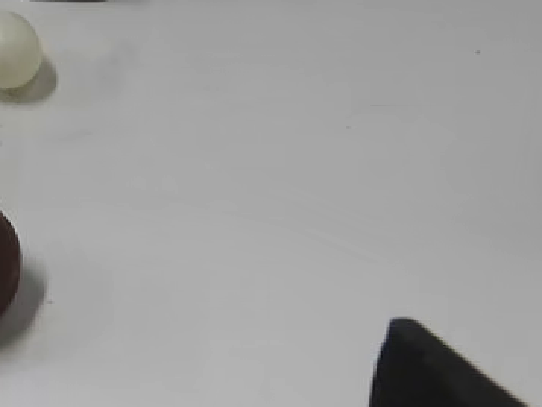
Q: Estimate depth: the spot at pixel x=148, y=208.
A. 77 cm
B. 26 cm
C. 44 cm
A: C
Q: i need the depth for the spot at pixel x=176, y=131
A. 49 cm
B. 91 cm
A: A
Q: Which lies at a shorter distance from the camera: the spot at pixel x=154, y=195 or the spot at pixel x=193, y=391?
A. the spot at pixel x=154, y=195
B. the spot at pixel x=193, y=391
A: B
